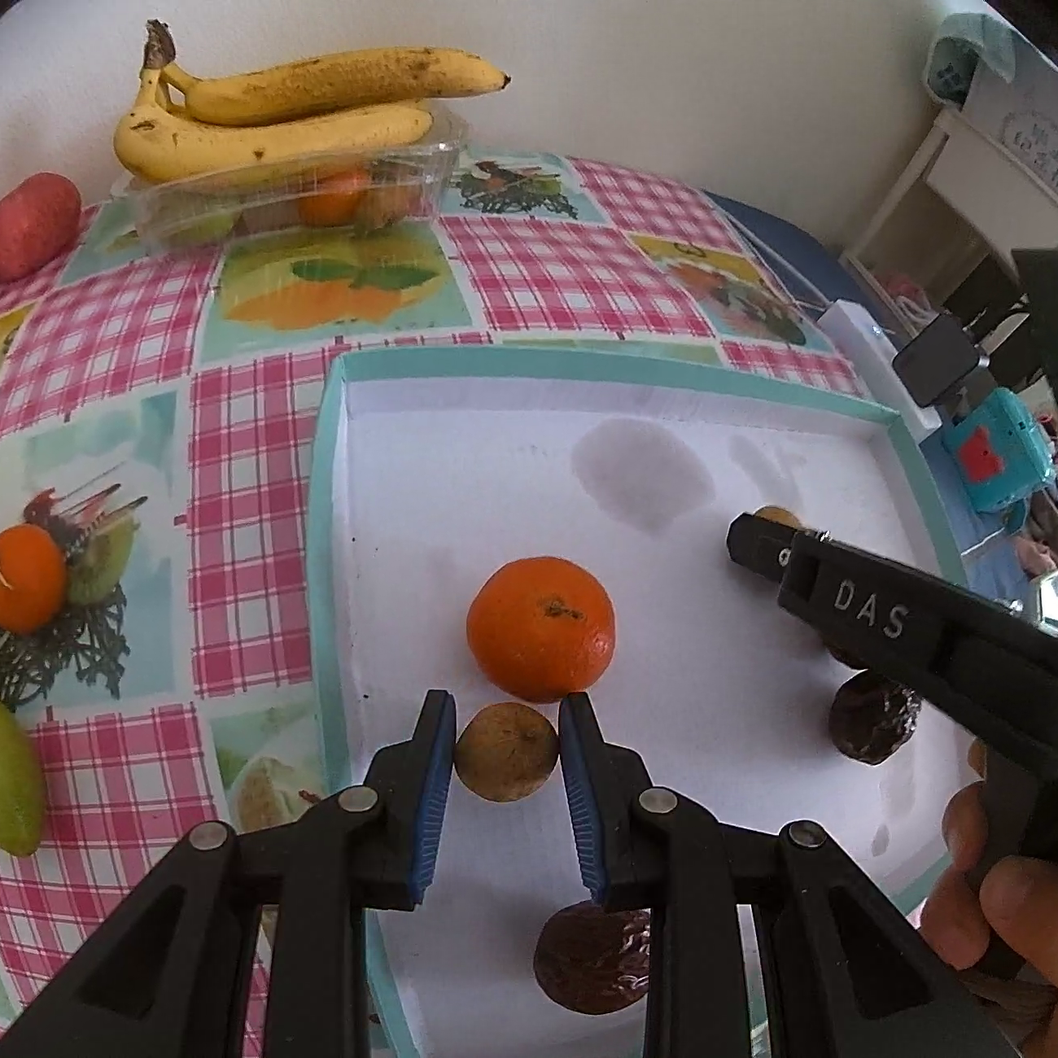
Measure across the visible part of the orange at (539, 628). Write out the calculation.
Real size: about 3.7 cm
Opposite edges: (473, 655), (610, 601)
Apparent size = sqrt((610 - 473)^2 + (655 - 601)^2) = 147 px
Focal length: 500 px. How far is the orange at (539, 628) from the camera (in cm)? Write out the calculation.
Depth = focal length * real size / apparent size = 500 * 3.7 / 147 = 12.6 cm
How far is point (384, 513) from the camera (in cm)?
15.6
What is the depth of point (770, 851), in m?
0.066
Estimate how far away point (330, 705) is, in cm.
11.0
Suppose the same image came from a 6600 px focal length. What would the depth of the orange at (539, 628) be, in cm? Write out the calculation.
Depth = focal length * real size / apparent size = 6600 * 3.7 / 147 = 166.1 cm
